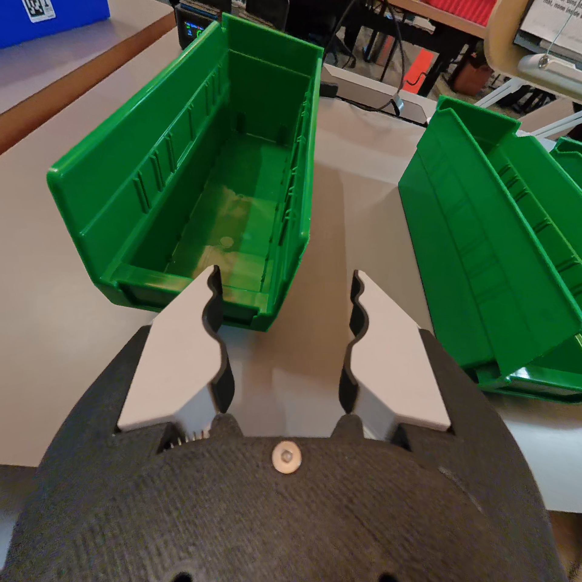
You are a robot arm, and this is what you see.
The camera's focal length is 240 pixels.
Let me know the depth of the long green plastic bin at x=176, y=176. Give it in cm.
~18.5 cm

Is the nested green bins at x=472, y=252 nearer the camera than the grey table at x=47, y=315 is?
no

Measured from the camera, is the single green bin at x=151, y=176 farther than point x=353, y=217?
no

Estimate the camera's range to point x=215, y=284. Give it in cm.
~11.7 cm

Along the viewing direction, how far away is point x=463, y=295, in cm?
~19.8 cm

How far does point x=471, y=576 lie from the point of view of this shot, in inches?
~1.5 in

